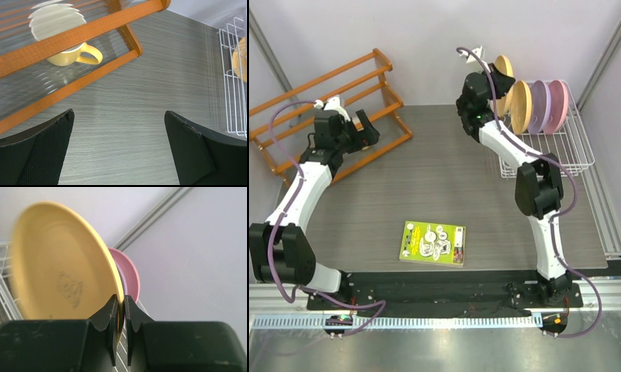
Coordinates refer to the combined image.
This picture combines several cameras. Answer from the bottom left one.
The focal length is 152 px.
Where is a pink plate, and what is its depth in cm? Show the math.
Location: (131, 277)
Edges: (119, 251), (137, 301)
Apparent span = √((137 − 119)² + (301 − 251)²) = 53 px
True span ≈ 13.4 cm
Depth = focal length × true span ÷ apparent span = 152 × 13.4 ÷ 53 = 38.4 cm
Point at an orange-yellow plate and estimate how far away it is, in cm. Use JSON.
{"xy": [58, 264], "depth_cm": 19.0}
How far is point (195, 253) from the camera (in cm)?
46.5
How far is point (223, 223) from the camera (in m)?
0.415
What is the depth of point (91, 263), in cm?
16.1
